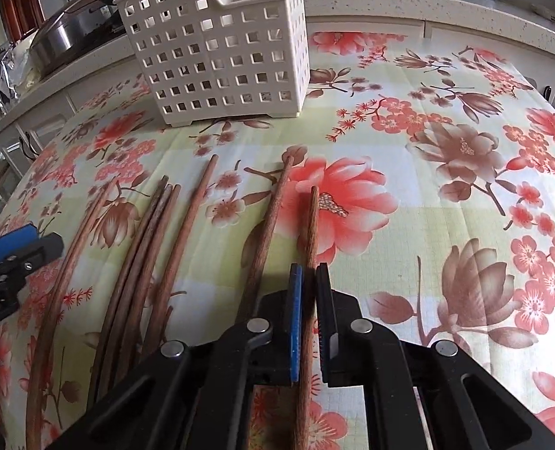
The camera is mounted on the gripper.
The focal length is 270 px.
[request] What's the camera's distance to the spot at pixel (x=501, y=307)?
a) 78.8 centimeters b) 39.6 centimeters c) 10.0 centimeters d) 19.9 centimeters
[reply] c
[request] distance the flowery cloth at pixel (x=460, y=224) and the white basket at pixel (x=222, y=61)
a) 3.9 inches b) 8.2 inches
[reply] b
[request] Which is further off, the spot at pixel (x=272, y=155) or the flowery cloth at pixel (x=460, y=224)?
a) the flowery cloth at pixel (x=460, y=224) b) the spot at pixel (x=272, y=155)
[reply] b
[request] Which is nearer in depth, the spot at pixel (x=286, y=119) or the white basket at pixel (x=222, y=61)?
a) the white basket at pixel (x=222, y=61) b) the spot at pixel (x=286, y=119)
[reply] a
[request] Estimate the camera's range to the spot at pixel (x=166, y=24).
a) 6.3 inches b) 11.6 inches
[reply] a
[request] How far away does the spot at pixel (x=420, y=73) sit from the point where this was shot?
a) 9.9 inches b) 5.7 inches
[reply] a
